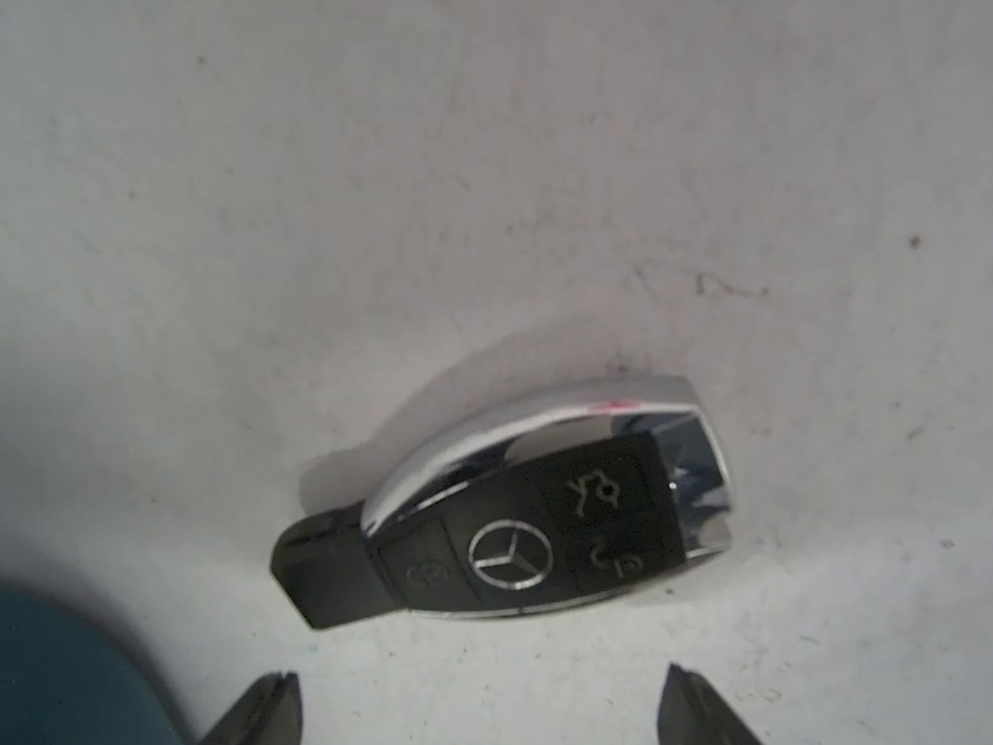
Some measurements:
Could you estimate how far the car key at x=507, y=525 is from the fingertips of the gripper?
Close to 3.2 centimetres.

